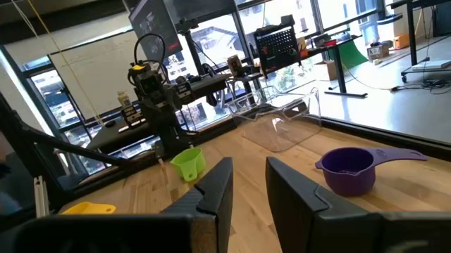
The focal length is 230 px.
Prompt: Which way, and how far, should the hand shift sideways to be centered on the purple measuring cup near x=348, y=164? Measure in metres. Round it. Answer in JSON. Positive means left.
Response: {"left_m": -0.18}

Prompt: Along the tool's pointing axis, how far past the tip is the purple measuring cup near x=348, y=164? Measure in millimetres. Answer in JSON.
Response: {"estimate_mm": 226}

